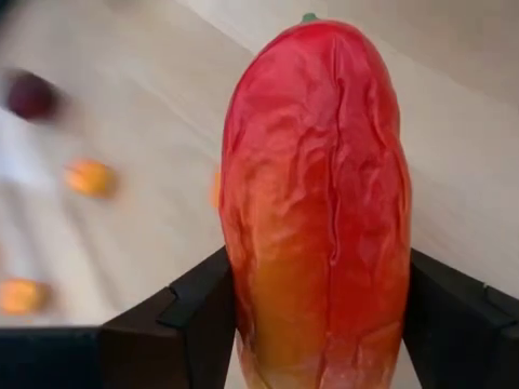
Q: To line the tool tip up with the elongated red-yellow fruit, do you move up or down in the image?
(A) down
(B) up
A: (B)
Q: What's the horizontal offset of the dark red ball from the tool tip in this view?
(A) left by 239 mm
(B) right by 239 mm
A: (A)
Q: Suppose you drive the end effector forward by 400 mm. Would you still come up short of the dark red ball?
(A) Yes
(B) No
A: (B)
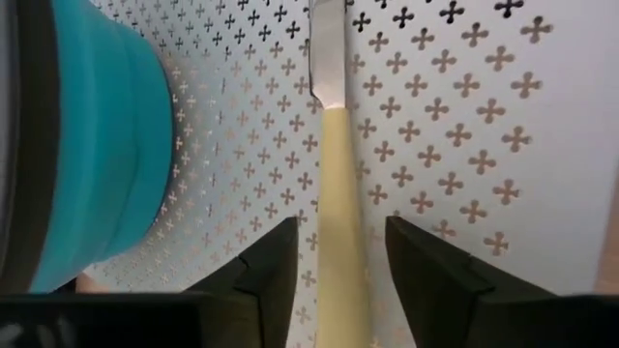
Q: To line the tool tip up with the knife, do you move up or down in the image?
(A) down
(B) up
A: (A)
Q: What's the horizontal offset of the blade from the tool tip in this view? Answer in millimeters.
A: Left by 5 mm
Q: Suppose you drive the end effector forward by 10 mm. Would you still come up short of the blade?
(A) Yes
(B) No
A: (A)
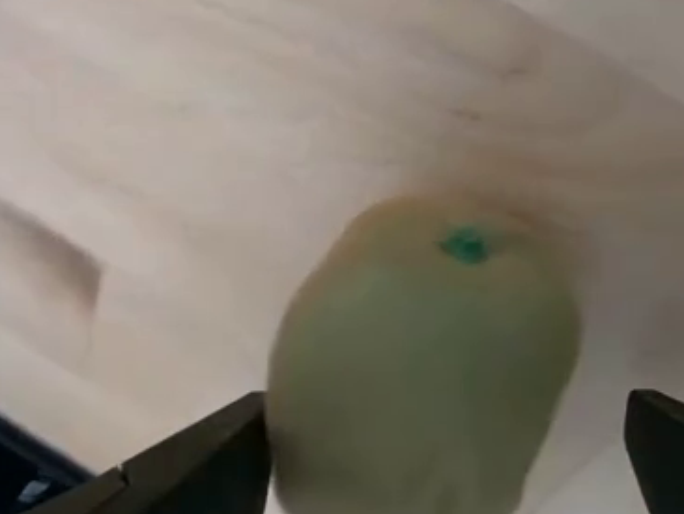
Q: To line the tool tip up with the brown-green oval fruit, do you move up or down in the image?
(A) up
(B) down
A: (A)
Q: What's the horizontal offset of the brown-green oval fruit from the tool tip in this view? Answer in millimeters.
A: Left by 6 mm
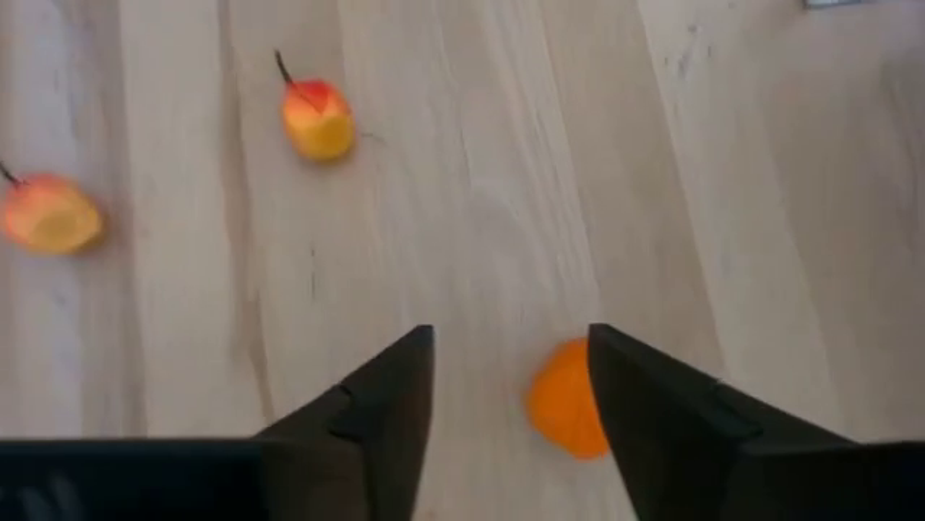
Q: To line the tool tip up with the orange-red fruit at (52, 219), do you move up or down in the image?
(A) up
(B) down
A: (A)
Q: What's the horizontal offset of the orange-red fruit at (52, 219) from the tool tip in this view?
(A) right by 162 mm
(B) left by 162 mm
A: (B)
